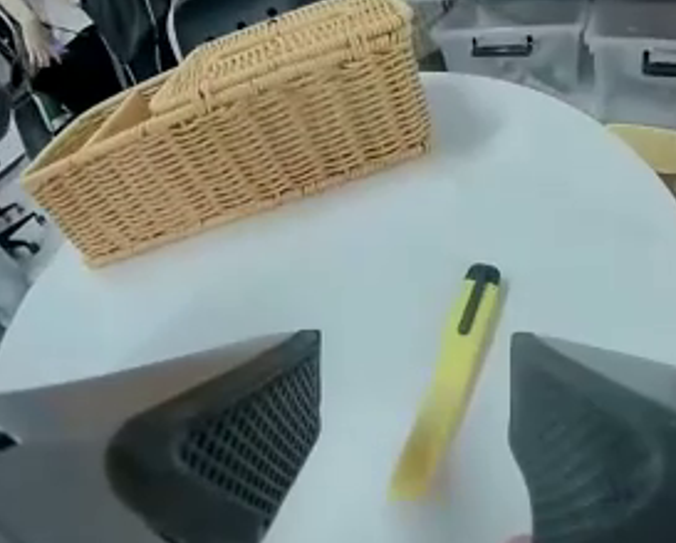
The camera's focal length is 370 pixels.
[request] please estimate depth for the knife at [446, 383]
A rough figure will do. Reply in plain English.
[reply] 6 inches from the camera.
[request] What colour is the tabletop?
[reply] The tabletop is white.
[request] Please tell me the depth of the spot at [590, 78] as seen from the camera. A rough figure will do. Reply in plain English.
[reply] Around 29 inches.
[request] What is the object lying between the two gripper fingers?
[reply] A yellow utility knife
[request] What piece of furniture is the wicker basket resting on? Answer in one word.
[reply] Table
